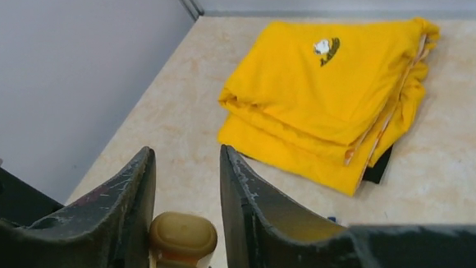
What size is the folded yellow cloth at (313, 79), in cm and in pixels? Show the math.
True size ≈ 28.1 cm
Opposite edges: (247, 54), (414, 118)
Apparent size = √((414 - 247)² + (118 - 54)²) = 179 px
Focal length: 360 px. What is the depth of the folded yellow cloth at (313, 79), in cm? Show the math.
Distance = focal length · true size / apparent size = 360 · 28.1 / 179 = 56.5 cm
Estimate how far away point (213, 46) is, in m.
0.832
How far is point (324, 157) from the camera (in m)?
0.487
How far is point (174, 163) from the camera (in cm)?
66.9
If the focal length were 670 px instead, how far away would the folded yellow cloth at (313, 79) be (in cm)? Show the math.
Distance = focal length · true size / apparent size = 670 · 28.1 / 179 = 105.2 cm
